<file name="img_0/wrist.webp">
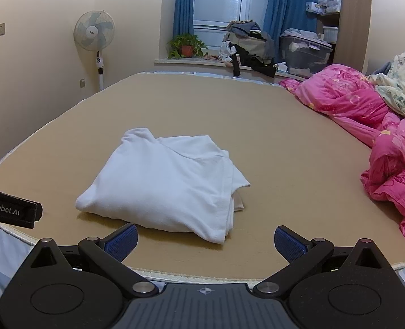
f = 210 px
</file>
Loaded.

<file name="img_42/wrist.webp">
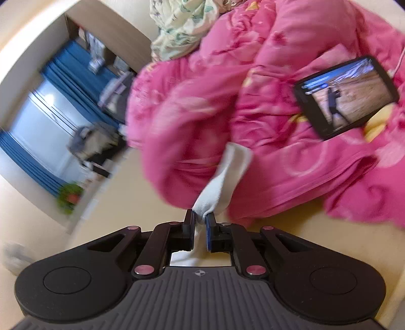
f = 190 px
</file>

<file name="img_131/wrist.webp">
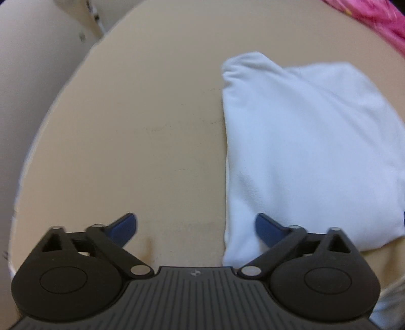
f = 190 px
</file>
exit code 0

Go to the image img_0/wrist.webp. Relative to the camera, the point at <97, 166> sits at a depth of 1.6 feet.
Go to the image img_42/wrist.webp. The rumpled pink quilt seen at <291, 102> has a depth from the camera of 0.6 feet.
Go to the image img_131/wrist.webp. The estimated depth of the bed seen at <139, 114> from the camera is 0.9 feet.
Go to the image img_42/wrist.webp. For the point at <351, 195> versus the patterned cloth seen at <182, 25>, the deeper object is the patterned cloth seen at <182, 25>.
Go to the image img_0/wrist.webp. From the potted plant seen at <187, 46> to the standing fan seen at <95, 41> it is 3.4 feet.
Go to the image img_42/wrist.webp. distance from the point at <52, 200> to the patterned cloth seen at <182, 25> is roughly 7.6 feet
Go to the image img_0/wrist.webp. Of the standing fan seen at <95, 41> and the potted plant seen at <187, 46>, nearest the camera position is the standing fan.
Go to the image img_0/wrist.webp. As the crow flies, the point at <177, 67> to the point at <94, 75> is 3.1 feet.
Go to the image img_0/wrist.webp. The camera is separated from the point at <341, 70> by 3.6 feet.
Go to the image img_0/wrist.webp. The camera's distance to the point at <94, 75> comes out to 6.6 feet.
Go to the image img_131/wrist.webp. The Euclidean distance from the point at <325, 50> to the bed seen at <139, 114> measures 1.4 feet.
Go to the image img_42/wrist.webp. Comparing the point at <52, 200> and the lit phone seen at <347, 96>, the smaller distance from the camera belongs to the lit phone seen at <347, 96>.
